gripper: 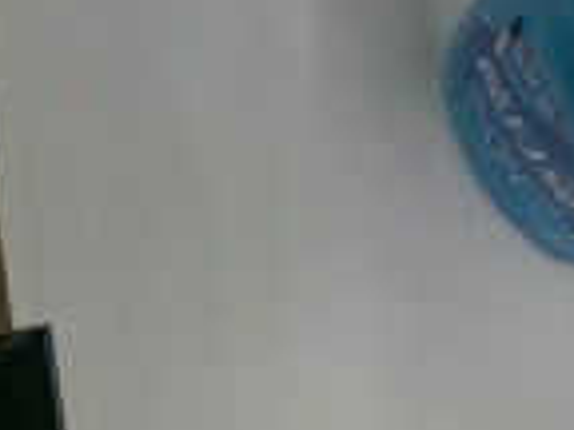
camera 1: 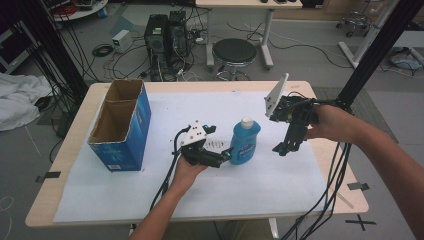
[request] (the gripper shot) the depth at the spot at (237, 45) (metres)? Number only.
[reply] 0.303
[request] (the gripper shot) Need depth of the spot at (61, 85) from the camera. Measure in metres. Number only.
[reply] 0.306
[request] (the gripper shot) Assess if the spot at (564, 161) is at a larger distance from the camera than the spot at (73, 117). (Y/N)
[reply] N
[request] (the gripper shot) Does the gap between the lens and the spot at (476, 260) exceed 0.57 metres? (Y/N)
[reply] N
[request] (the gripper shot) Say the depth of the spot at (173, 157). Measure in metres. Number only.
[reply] 0.301
